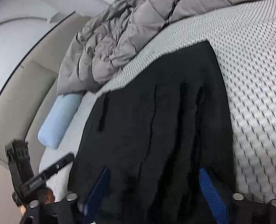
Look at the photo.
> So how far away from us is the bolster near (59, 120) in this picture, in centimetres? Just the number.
79.0
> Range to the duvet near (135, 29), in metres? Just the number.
0.480
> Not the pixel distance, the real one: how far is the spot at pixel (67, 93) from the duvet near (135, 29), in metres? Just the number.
0.662
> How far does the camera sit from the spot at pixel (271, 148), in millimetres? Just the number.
75
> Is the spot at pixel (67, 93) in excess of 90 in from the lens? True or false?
false
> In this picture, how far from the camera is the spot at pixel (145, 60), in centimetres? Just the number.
39.5
